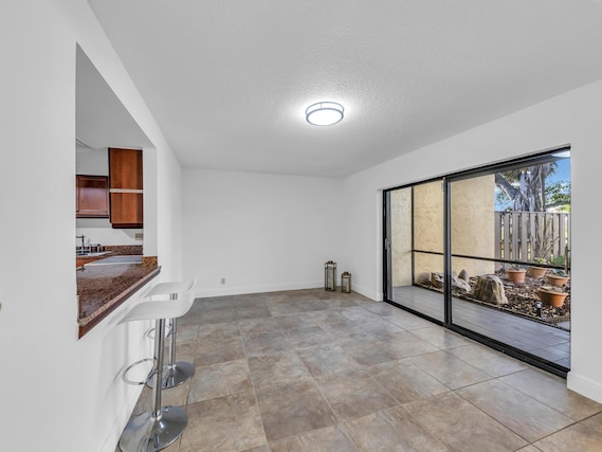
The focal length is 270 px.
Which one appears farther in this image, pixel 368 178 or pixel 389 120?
pixel 368 178

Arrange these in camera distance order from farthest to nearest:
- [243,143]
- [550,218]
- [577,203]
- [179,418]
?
[243,143], [550,218], [577,203], [179,418]

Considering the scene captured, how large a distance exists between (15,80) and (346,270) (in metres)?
5.44

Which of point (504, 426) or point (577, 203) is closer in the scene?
point (504, 426)

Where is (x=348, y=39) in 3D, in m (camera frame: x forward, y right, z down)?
(1.59, 0.28, -1.10)

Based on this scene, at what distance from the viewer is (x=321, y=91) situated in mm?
2171

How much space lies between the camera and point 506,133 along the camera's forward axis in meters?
2.71

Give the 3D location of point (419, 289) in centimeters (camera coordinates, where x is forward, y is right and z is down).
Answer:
(547, 237, 128)

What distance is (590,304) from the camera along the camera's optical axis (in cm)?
217

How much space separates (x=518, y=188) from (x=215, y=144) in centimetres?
360

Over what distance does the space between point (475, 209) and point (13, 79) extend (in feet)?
14.1

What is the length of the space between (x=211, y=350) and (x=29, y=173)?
2533mm

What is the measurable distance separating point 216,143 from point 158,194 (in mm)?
1112

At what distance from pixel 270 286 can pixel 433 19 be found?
4.74 meters

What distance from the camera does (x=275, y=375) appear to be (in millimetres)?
2450

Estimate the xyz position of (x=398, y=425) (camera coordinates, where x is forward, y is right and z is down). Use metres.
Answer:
(1.86, 0.66, 1.36)

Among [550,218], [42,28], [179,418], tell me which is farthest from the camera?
[550,218]

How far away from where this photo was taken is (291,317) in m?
3.95

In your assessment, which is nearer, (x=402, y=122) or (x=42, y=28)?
(x=42, y=28)

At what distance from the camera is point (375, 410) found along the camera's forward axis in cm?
200

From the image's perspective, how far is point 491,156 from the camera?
2.84 m

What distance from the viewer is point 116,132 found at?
226 centimetres

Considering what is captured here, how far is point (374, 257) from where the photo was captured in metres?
4.83
